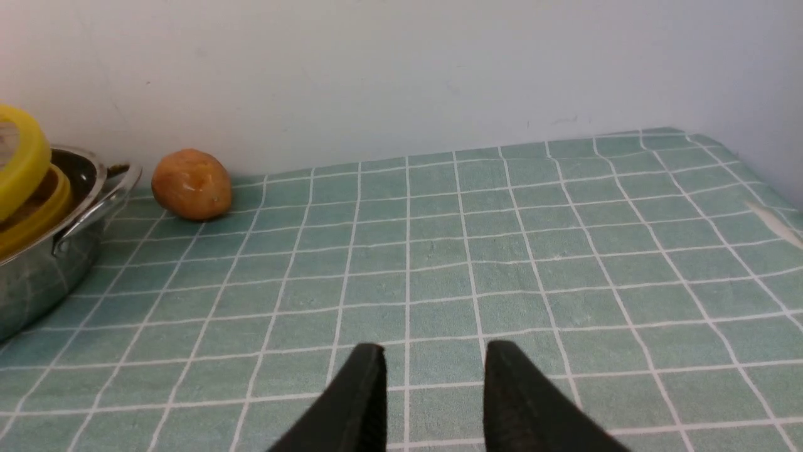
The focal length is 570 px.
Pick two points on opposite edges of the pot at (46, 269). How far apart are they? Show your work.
Physical size ~ 15.0 cm
Opposite edges: (18, 330), (97, 159)
Size in pixels = sqrt((97 - 18)**2 + (330 - 159)**2) = 188 px
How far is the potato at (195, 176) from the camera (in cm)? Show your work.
Physical size ~ 6.1 cm
Opposite edges: (182, 216), (204, 152)
Size in pixels = sqrt((204 - 182)**2 + (216 - 152)**2) = 68 px
Depth = focal length * physical size / size in pixels = 570 * 6.1 / 68 = 51.1 cm
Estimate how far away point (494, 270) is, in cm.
41.6
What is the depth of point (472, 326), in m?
0.366
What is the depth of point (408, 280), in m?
0.416
